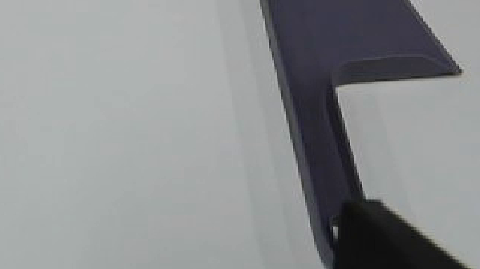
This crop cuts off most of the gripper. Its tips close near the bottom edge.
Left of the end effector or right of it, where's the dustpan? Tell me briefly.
Right, that's it.

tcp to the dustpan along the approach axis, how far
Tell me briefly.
15.0 in ahead.

